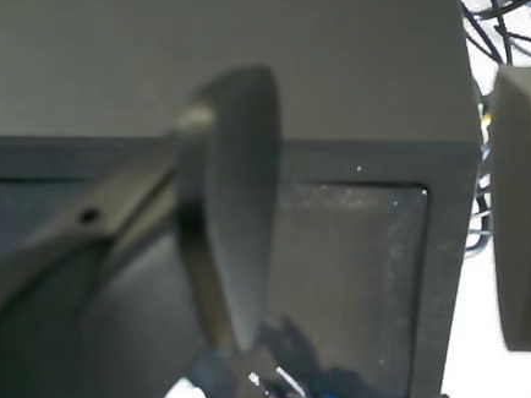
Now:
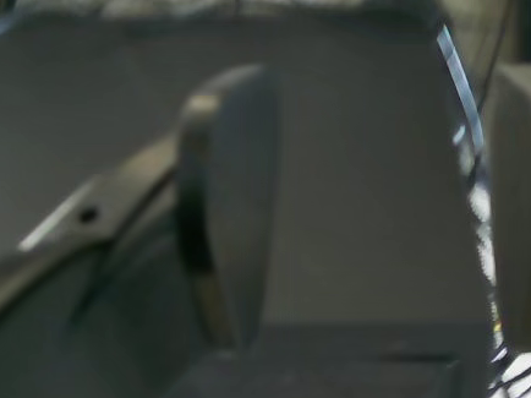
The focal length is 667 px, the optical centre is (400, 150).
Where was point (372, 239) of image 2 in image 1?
[335, 35]
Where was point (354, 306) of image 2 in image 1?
[307, 120]
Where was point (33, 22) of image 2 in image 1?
out of view
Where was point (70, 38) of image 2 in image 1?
out of view
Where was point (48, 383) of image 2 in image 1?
on the gripper
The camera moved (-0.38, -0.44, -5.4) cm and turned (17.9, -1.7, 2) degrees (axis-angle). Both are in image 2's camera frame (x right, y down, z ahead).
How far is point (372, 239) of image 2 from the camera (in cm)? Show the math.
Match in image 1: (335, 35)
Lens distortion: small
Without the rotation = (335, 35) rotated by (-17.9, 1.7, -2) degrees = (355, 247)
Shift in x = 355 − 372 = -17 px
Pixels from centre = 355 − 400 = -45 px
Depth = (focal length × move right − pixels from centre × move ahead) / shift = (667 × (-0.38) − (-45) × (-5.4)) / (-17) = (-253.46 − 243) / (-17) = -496.46 / (-17) = 29.2 cm
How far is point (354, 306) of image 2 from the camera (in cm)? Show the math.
Match in image 1: (307, 120)
Lens distortion: small
Without the rotation = (307, 120) rotated by (-17.9, 1.7, -2) degrees = (327, 336)
Shift in y = 336 − 306 = 30 px
Pixels from centre = 336 − 150 = 186 px
Depth = (focal length × move down − pixels from centre × move ahead) / shift = (667 × (-0.44) − 186 × (-5.4)) / 30 = (-293.48 − (-1004.4)) / 30 = 710.92 / 30 = 23.7 cm
